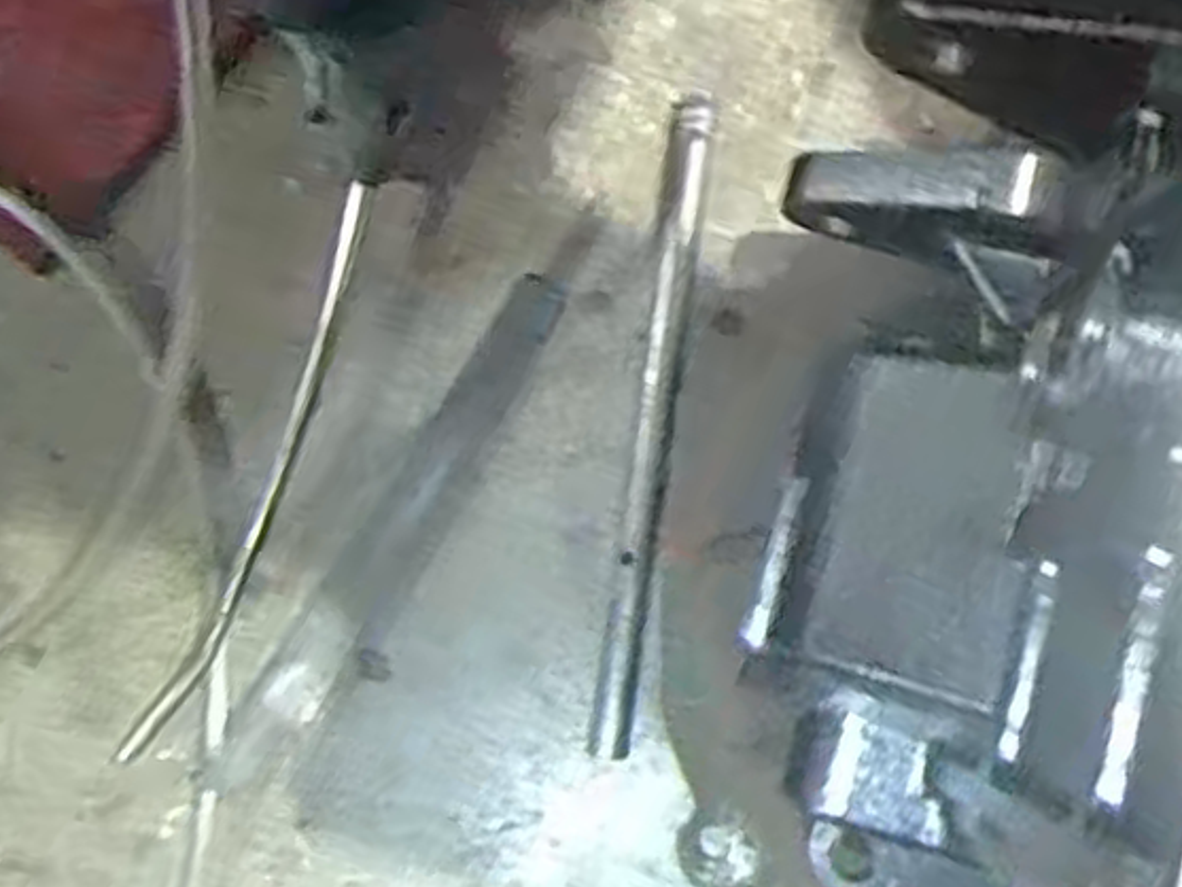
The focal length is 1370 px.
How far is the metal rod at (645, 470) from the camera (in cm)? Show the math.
Edge pixels: (695, 94), (607, 758)
Real size ≈ 28.1 cm
Size in pixels = √((695 - 607)² + (758 - 94)²) = 670 px
Depth = focal length · real size / size in pixels = 1370 · 28.1 / 670 = 57.5 cm
